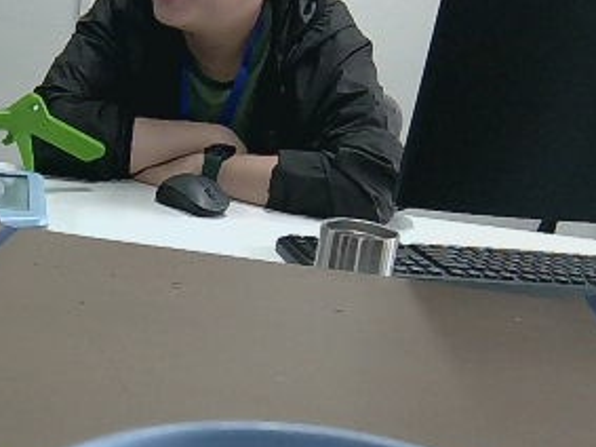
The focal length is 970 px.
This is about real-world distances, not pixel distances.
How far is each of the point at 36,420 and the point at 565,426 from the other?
0.25 metres

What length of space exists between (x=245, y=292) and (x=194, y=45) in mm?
771

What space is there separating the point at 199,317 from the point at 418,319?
14.1cm

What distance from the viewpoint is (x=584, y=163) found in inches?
31.36

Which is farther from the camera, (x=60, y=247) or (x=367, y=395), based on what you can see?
(x=60, y=247)

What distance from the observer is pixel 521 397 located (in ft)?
1.67

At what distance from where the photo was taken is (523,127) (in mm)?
767

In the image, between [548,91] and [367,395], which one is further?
[548,91]

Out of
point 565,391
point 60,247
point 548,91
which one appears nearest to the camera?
point 565,391

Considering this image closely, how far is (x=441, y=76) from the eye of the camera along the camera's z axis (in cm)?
73.1

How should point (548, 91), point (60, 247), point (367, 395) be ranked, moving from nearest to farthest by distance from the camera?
point (367, 395) → point (60, 247) → point (548, 91)

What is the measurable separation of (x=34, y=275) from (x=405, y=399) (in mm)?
236

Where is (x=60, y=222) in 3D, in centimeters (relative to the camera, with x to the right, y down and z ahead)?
(-27.0, -0.2, 108.9)

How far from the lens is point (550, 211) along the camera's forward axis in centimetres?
80.0

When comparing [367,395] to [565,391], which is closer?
[367,395]

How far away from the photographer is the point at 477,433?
455mm

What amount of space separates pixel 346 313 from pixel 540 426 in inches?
6.11

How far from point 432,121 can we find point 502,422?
31.8cm

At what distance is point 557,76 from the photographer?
0.76 meters

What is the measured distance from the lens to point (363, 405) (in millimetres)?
463

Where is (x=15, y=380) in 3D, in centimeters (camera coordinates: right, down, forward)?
(-12.7, 7.1, 42.6)

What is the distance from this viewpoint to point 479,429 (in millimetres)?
461

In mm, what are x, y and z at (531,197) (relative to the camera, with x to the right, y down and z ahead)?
(179, -19, 789)
